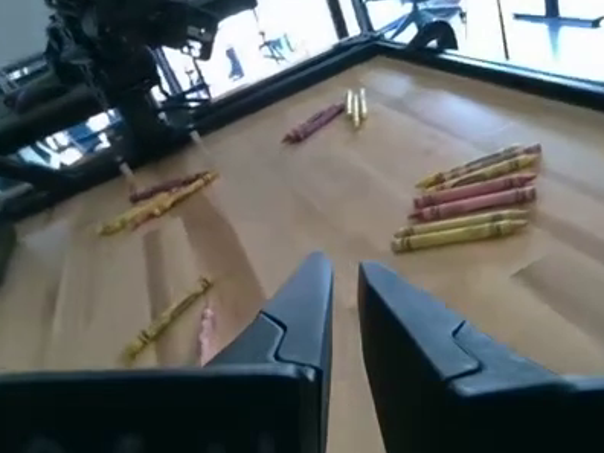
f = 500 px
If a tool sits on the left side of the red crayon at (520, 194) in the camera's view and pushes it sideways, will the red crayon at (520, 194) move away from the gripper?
yes
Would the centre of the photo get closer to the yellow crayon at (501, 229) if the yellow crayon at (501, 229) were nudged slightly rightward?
no
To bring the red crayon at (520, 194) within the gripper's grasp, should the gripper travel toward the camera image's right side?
yes
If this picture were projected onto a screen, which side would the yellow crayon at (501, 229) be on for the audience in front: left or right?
right
